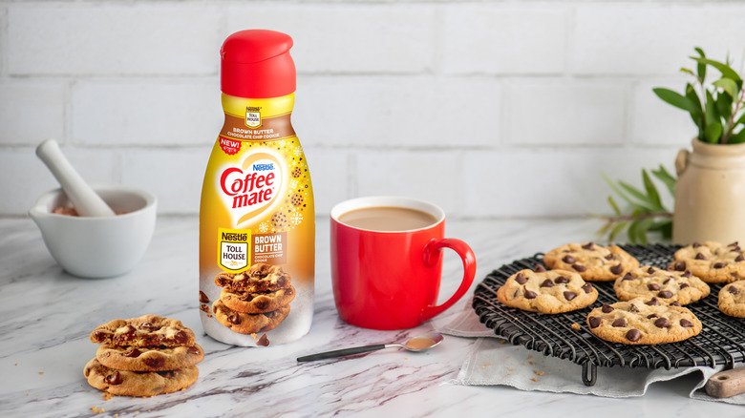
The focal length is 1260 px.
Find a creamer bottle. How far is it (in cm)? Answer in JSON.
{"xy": [257, 201], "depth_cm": 96.2}
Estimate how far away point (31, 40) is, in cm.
125.4
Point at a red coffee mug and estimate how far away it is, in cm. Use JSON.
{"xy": [392, 267], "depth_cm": 101.1}
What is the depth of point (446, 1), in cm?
126.3
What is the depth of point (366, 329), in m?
1.043
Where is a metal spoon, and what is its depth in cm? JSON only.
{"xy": [408, 345], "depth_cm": 100.8}
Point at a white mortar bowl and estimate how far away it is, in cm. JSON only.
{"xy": [97, 232], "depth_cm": 109.6}
